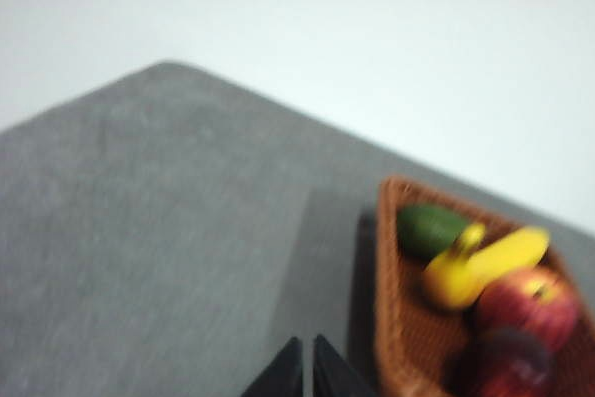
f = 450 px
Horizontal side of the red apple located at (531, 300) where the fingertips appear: left
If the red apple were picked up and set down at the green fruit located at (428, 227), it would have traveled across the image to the left.
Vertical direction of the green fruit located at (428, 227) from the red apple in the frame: up
